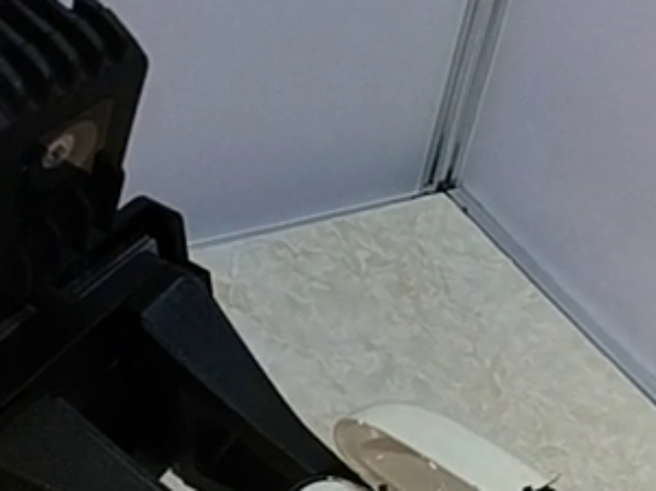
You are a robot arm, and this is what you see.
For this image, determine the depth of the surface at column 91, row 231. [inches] 5.7in.
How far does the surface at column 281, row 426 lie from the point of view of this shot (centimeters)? 15.7cm.
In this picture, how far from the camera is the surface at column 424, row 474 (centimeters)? 13.1cm.
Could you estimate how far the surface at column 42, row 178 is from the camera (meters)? 0.117m.
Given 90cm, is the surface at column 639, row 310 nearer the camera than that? Yes.
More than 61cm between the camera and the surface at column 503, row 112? Yes.
